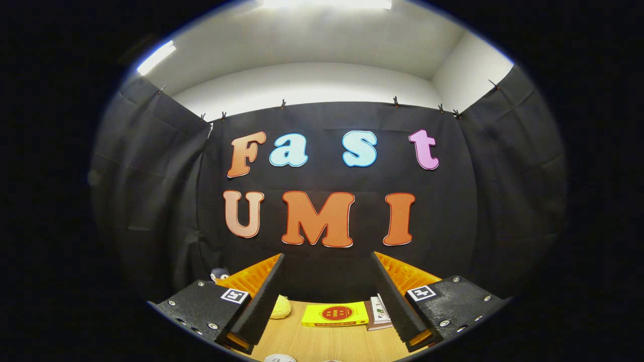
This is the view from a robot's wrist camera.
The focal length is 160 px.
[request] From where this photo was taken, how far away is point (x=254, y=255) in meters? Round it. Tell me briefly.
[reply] Approximately 0.77 m.
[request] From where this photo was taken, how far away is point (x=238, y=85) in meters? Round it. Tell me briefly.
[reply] Approximately 1.29 m.
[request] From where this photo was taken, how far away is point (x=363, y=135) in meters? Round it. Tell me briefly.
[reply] Approximately 0.87 m.
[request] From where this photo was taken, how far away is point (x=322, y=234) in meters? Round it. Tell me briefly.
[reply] Approximately 0.77 m.
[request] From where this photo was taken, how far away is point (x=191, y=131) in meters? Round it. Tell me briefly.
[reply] Approximately 0.82 m.
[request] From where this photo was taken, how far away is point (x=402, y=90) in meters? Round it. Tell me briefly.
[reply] Approximately 1.28 m.
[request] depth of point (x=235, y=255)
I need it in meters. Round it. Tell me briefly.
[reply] About 0.79 m from the camera.
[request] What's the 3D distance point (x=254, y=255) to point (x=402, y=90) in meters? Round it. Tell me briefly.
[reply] Best guess: 2.01 m.
